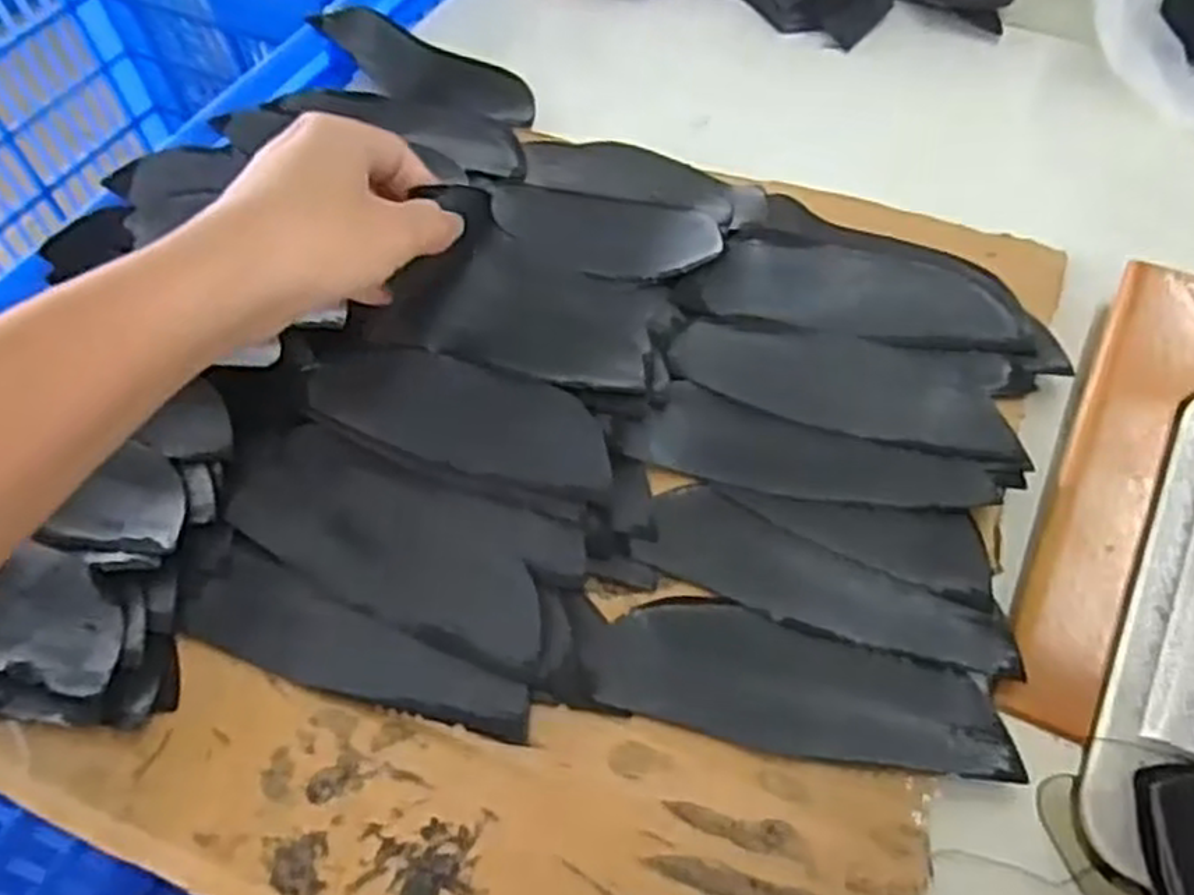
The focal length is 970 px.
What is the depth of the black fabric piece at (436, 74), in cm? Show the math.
Edge pixels: (309, 21), (533, 122)
Physical size ≈ 13.7 cm
Size in the image = sqrt((533 - 309)^2 + (122 - 21)^2) = 246 px
Distance from the camera = focal length * physical size / size in the image = 970 * 13.7 / 246 = 54.0 cm
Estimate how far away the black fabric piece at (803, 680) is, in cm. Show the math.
Edge pixels: (584, 632), (1018, 754)
Physical size ≈ 14.6 cm
Size in the image = sqrt((1018 - 584)^2 + (754 - 632)^2) = 451 px
Distance from the camera = focal length * physical size / size in the image = 970 * 14.6 / 451 = 31.4 cm
